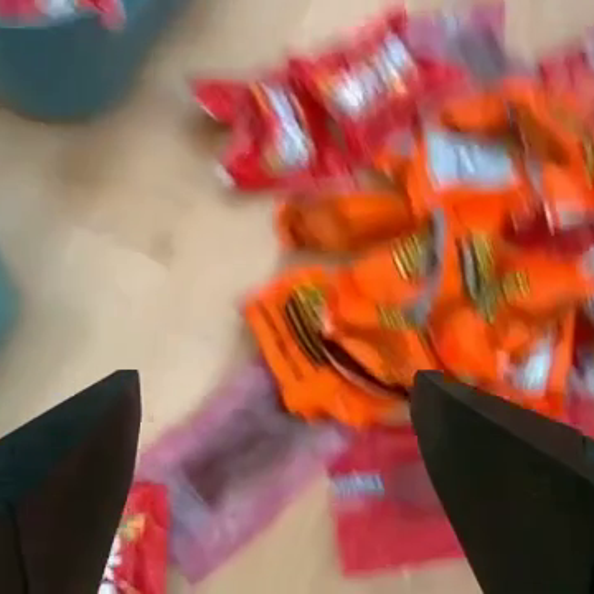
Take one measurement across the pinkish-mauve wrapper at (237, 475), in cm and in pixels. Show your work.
True span ≈ 5.3 cm
Endpoints: (187, 420), (274, 516)
Span in pixels = √((274 - 187)² + (516 - 420)²) = 130 px
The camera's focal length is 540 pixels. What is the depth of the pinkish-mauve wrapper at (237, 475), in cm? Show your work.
Distance = focal length · true span / span in pixels = 540 · 5.3 / 130 = 22.0 cm
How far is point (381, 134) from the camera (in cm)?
27.1
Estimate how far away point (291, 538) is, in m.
0.21
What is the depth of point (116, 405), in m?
0.09
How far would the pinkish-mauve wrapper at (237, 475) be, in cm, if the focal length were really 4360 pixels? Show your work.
Distance = focal length · true span / span in pixels = 4360 · 5.3 / 130 = 177.8 cm
